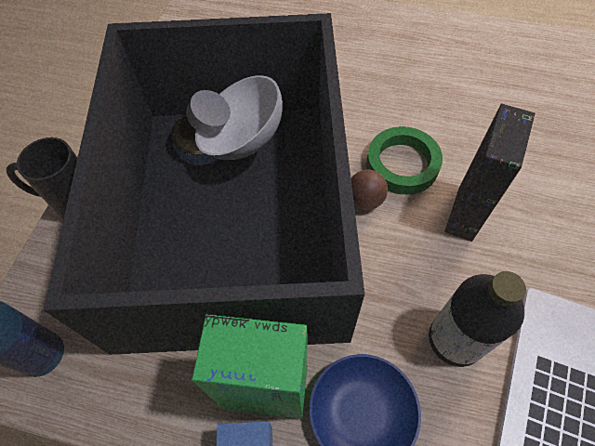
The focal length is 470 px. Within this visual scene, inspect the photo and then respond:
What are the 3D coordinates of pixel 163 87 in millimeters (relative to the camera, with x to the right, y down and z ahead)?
(-205, -206, 722)

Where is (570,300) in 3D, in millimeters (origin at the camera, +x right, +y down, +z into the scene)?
(346, 98, 601)

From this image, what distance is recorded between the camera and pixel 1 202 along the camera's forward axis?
143.1 cm

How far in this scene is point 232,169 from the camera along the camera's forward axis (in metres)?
0.72

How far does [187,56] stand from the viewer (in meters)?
0.67

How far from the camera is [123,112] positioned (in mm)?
638

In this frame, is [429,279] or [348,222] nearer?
[348,222]

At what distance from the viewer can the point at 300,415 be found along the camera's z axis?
52.6 cm

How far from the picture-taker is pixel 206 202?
2.270ft

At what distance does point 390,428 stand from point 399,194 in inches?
12.60

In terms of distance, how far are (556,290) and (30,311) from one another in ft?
2.26

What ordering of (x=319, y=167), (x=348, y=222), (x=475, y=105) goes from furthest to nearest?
1. (x=475, y=105)
2. (x=319, y=167)
3. (x=348, y=222)

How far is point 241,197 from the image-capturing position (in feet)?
2.28

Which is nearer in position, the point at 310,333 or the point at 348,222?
the point at 348,222

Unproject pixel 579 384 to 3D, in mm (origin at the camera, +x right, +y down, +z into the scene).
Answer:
(327, 187, 549)

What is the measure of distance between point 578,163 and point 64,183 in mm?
732

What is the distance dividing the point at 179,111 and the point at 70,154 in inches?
8.45

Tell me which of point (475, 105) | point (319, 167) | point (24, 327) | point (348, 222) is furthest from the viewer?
point (475, 105)

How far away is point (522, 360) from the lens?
0.56m

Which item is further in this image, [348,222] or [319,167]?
[319,167]

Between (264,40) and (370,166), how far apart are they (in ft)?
0.76

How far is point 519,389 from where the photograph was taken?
0.55 m

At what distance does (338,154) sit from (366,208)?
155 millimetres
